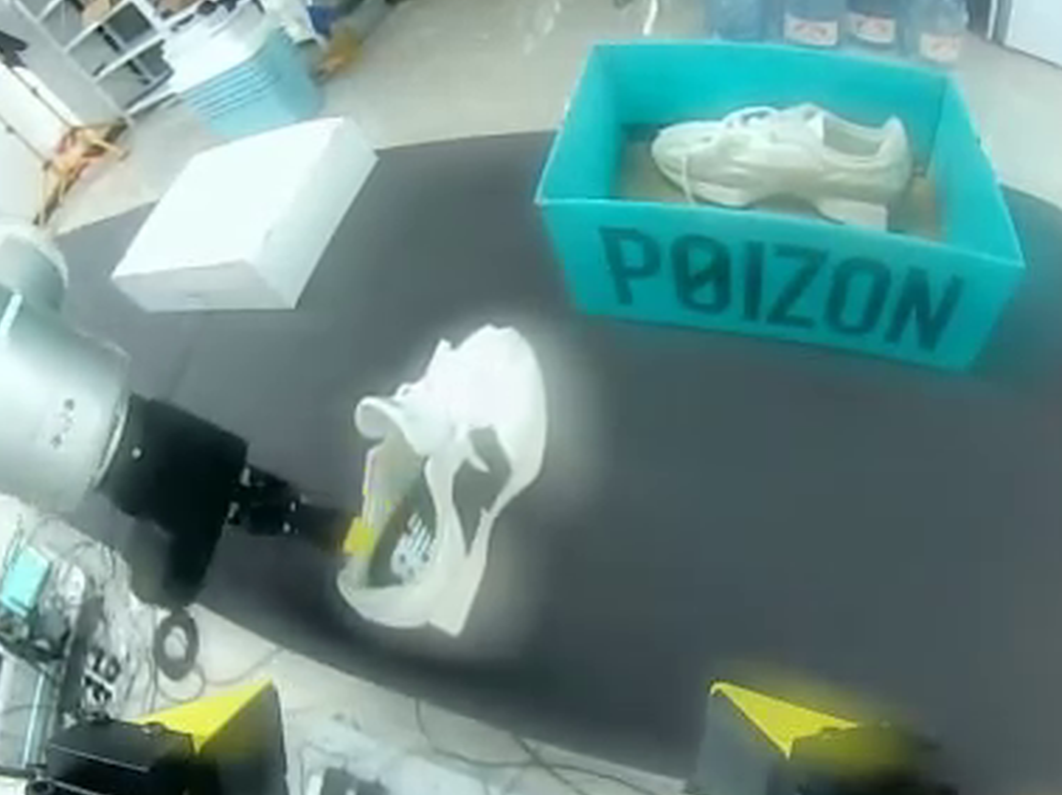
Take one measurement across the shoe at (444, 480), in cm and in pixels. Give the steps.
Physical span ≈ 24.7 cm
Edge pixels: (429, 625), (460, 343)
Span in pixels = sqrt((460 - 429)^2 + (625 - 343)^2) = 284 px
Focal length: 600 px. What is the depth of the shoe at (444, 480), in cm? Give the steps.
Depth = focal length * physical span / span in pixels = 600 * 24.7 / 284 = 52.2 cm
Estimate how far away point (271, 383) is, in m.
0.688
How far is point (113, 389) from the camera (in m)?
0.246
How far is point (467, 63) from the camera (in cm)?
220.1
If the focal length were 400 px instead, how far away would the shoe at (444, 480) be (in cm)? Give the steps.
Depth = focal length * physical span / span in pixels = 400 * 24.7 / 284 = 34.8 cm
